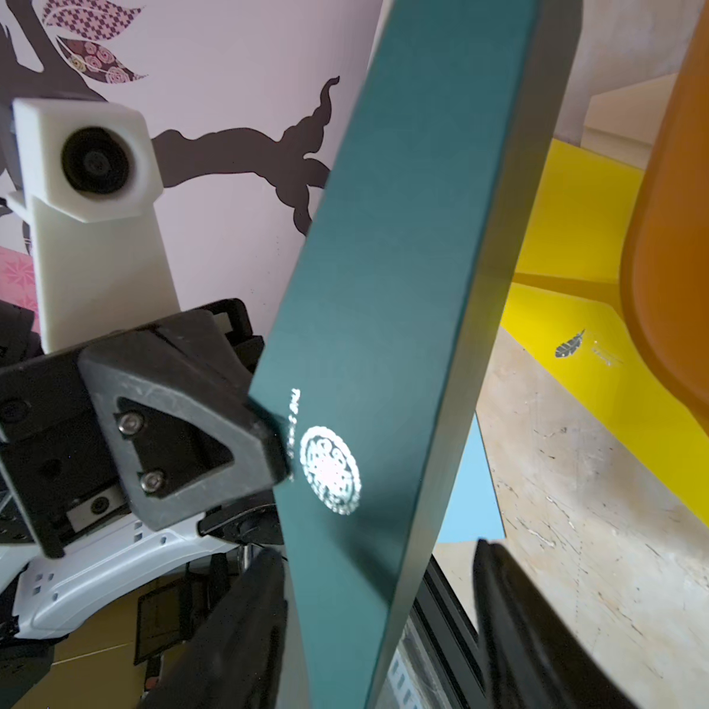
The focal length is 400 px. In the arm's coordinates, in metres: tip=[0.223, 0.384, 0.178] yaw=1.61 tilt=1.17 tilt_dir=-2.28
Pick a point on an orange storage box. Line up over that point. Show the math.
Orange storage box: pixel (698, 319)
Where the gripper would land: (386, 567)
Error right in the image: about 0.027 m
Error up in the image: about 0.068 m
Image right, in the arm's axes = (cos(yaw), sin(yaw)) = (cos(1.61), sin(1.61)) = (-0.039, 0.999)
Image up, in the arm's axes = (-sin(yaw), cos(yaw)) = (-0.999, -0.039)
Move = error right * image right + error up * image up = 0.027 * (-0.039, 0.999) + 0.068 * (-0.999, -0.039) = (-0.069, 0.024) m
Target = tip + move = (0.223, 0.384) + (-0.069, 0.024) = (0.154, 0.408) m
Length of the move = sqrt((-0.069)^2 + 0.024^2) = 0.073 m
Lined up before the move (within 0.02 m)? 0.073 >= 0.02, so no
